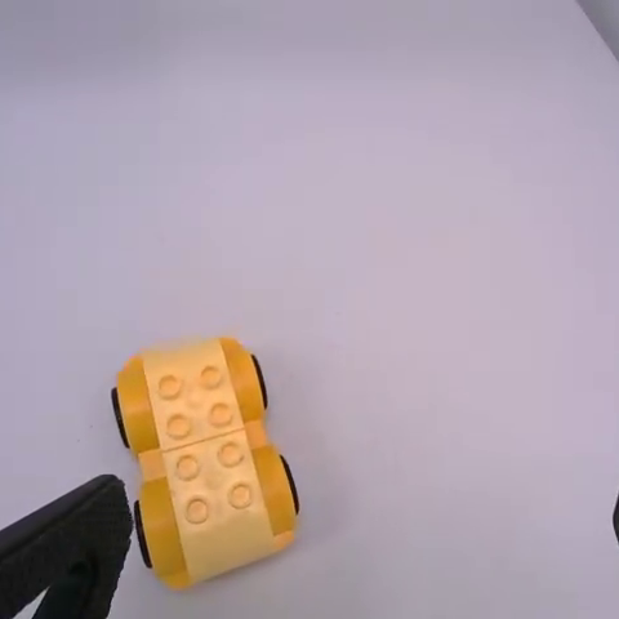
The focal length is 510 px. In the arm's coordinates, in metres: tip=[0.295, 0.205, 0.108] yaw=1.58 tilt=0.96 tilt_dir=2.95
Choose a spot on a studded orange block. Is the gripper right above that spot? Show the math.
Studded orange block: at (216, 508)
Spot straight below the gripper: (289, 539)
Offset right in the picture ≈ -0.029 m
Offset up in the picture ≈ 0.009 m
Picture right, in the arm's axes = (cos(yaw), sin(yaw)) = (cos(1.58), sin(1.58)) = (-0.009, 1.000)
Picture up, in the arm's axes = (-sin(yaw), cos(yaw)) = (-1.000, -0.009)
Move = offset right · picture right + offset up · picture up = -0.029 · (-0.009, 1.000) + 0.009 · (-1.000, -0.009) = (-0.009, -0.029) m
Target = tip + move = (0.295, 0.205) + (-0.009, -0.029) = (0.286, 0.176) m
Length of the move = √((-0.009)² + (-0.029)²) = 0.030 m
Lined up (within 0.02 m)? 0.030 ≥ 0.02, so no
